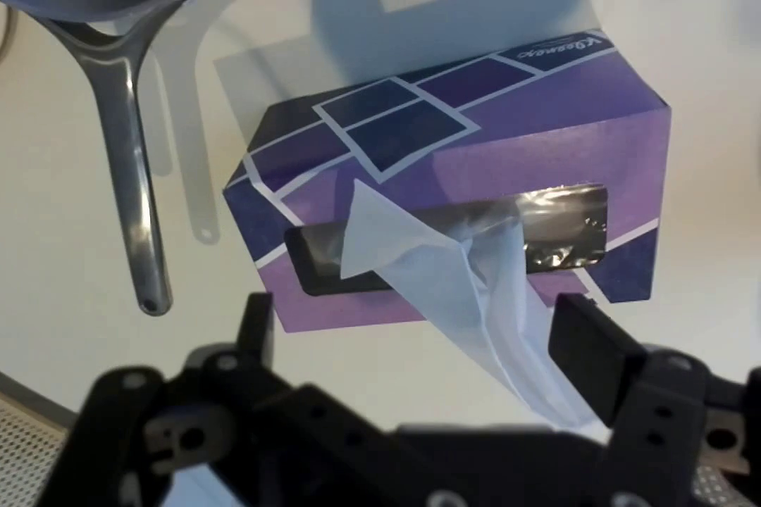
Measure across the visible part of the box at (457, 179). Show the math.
True size ≈ 22.8 cm
Edges: (227, 201), (665, 161)
Size in the image = √((665 - 227)² + (201 - 161)²) = 440 px
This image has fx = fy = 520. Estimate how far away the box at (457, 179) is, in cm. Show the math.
Depth = focal length · true size / size in the image = 520 · 22.8 / 440 = 26.9 cm
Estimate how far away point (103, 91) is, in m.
0.279
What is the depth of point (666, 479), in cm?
7.3
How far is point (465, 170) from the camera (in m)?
0.268
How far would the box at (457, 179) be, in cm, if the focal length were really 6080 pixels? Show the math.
Depth = focal length · true size / size in the image = 6080 · 22.8 / 440 = 315.1 cm
